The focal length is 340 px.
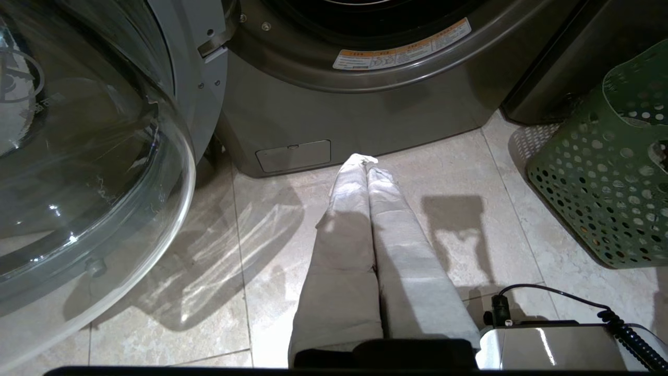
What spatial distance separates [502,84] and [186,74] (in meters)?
0.62

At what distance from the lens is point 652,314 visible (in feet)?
2.36

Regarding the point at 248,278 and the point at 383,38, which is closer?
the point at 383,38

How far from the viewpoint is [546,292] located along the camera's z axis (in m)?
0.74

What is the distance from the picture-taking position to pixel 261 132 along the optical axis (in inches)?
25.05

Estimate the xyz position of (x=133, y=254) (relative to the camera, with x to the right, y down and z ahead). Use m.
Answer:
(-0.199, 0.060, 0.330)

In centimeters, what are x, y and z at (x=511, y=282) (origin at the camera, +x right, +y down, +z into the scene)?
(38.8, 20.0, 74.7)

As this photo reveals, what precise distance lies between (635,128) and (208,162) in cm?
79.5

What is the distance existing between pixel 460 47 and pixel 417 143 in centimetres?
29.2

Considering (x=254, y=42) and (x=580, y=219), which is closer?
(x=254, y=42)

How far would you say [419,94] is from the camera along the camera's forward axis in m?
0.64

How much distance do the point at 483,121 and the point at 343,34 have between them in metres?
0.48

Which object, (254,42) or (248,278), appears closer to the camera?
(254,42)

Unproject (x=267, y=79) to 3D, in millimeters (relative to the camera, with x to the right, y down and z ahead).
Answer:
(-102, -169, 505)

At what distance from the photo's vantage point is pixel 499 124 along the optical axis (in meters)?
0.90

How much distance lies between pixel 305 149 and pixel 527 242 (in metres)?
0.55

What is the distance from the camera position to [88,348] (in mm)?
694

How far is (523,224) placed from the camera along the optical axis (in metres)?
0.80

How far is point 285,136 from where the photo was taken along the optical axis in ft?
2.19

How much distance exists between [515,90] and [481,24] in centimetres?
33.3

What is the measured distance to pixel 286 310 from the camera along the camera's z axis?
28.53 inches
